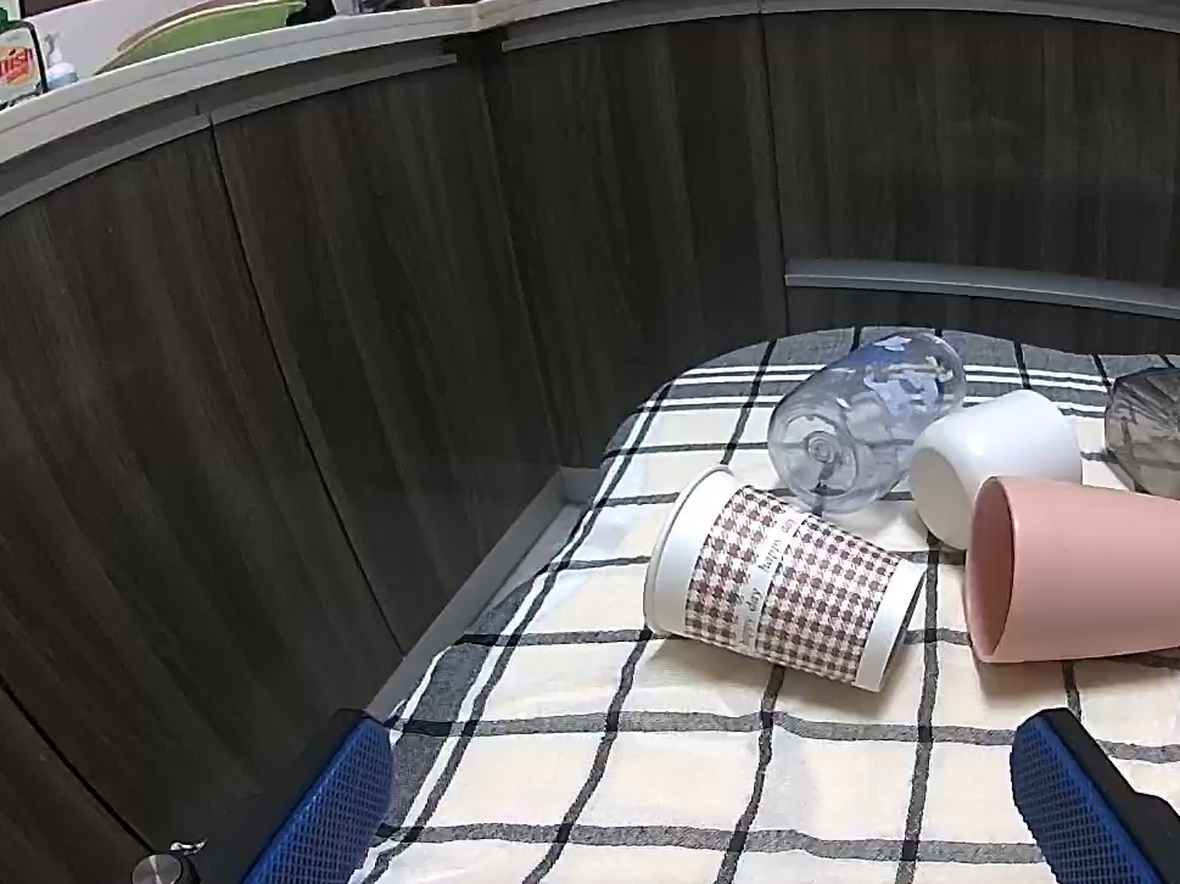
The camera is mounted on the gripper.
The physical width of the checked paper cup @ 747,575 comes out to 5.7 centimetres.
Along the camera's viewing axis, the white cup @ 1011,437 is 31.6 centimetres out.
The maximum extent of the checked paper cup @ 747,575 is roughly 9.4 centimetres.
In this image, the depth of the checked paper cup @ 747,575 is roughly 26.9 centimetres.
